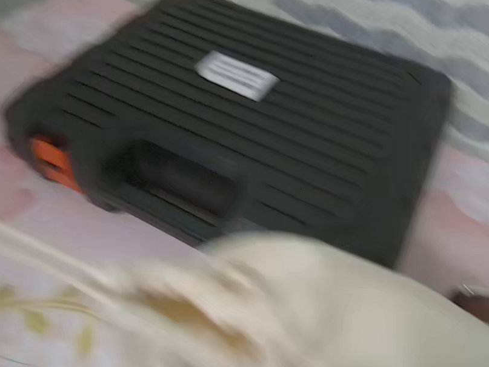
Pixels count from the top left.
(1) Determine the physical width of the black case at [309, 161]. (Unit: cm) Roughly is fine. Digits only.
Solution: 35
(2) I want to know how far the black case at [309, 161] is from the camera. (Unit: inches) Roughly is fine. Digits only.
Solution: 13
